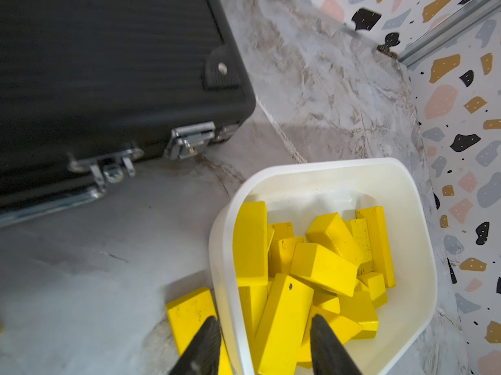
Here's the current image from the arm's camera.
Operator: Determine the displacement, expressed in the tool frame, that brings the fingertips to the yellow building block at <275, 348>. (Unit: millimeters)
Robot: 6 right / 58 down / 27 forward
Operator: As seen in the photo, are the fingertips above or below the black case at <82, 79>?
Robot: below
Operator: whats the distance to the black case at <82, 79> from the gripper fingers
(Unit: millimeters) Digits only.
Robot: 132
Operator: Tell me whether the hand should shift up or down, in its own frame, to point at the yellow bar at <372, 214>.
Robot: down
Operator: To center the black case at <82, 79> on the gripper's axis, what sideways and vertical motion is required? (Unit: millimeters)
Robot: 83 left / 90 up
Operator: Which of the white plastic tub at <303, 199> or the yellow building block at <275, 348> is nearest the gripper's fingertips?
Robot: yellow building block
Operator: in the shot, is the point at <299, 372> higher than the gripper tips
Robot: no
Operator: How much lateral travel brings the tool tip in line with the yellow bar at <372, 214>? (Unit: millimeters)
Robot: 129 right
